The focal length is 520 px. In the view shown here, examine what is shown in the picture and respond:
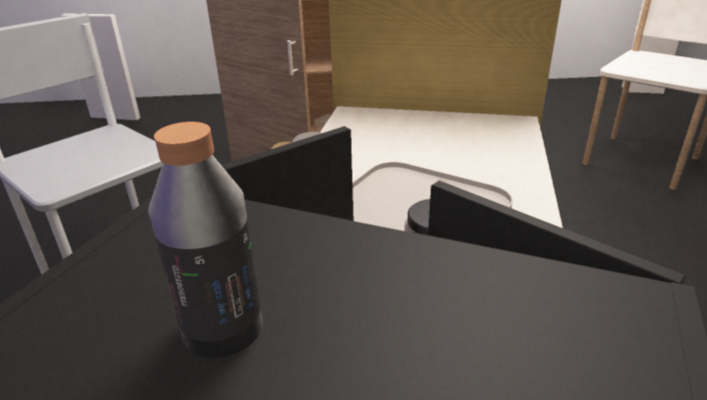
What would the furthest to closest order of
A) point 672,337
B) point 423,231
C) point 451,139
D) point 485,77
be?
1. point 485,77
2. point 451,139
3. point 423,231
4. point 672,337

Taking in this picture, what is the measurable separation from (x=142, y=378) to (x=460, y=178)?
0.83m

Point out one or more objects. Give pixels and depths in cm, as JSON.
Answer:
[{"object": "bottle", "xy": [204, 244], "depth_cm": 29.2}]

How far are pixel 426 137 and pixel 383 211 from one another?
365mm

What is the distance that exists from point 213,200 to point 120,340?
14.0 centimetres

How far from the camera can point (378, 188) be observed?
1052 millimetres

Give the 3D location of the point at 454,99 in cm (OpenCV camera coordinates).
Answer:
(26.9, -26.8, 139.0)

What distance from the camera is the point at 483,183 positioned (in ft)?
3.40

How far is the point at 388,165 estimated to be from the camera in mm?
1127

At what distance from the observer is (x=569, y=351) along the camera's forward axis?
1.099 ft

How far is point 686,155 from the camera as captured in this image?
221.7cm

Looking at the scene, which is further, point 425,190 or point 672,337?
point 425,190

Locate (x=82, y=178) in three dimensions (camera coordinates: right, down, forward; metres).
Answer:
(-0.805, -0.063, 1.536)

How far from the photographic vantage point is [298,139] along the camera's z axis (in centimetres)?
101.4

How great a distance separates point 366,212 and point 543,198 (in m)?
0.35

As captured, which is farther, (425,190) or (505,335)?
(425,190)

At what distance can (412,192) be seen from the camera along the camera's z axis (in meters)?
1.03

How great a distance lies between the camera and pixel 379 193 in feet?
3.39
